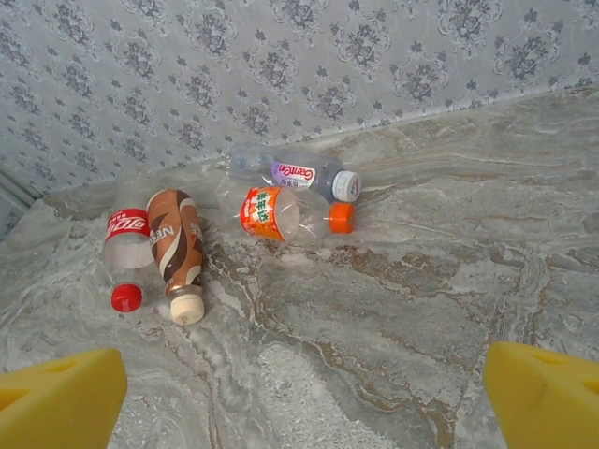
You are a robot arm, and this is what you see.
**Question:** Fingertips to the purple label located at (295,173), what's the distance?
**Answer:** It's 0.316 m.

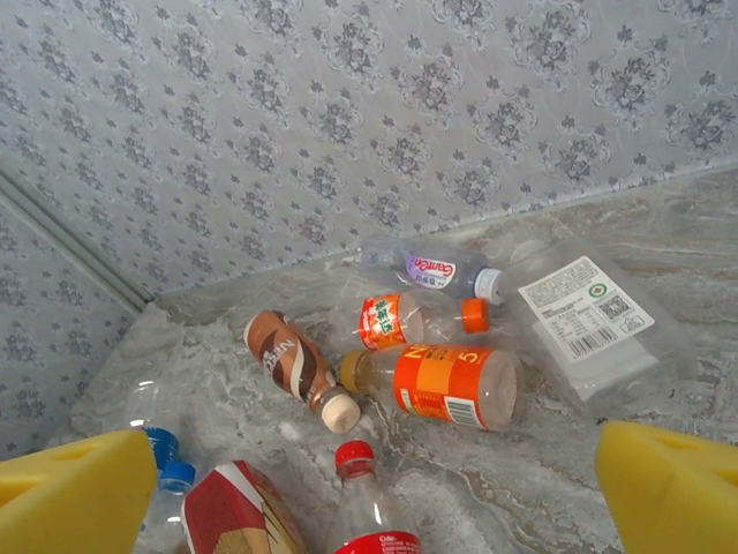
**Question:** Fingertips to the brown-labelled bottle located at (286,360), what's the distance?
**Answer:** It's 0.355 m.

